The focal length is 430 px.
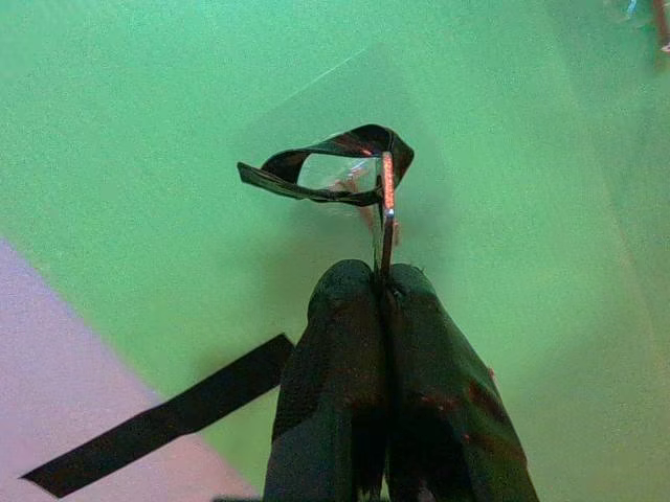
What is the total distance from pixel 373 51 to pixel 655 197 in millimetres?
97

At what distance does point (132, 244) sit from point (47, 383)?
55mm

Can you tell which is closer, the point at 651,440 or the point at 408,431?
the point at 408,431

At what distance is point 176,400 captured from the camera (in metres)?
0.142

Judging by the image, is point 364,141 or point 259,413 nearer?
point 364,141

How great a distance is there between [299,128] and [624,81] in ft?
0.299

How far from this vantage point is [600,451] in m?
0.167

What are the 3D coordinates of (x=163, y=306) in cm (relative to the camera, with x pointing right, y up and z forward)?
(-5.4, -1.8, 13.2)

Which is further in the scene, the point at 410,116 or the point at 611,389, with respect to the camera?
the point at 611,389

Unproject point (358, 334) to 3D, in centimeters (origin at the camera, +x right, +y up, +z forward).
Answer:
(0.3, -1.4, 6.9)

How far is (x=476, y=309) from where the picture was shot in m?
0.141

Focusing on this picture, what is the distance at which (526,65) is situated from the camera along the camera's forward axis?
115 mm

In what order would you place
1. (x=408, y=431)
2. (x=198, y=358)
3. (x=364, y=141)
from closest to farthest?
(x=408, y=431)
(x=364, y=141)
(x=198, y=358)

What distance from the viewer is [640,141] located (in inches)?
4.90

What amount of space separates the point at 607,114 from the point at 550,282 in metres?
0.053

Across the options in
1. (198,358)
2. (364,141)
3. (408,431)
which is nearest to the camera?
(408,431)

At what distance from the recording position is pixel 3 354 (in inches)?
5.07

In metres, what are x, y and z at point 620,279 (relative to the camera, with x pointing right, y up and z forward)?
(0.093, -0.010, 0.140)

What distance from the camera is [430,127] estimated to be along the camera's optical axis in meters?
0.118

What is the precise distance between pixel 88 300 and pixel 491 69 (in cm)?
13.5

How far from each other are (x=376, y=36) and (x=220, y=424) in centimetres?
13.2

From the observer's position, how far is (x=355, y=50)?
112 mm

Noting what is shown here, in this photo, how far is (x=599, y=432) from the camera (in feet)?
0.535
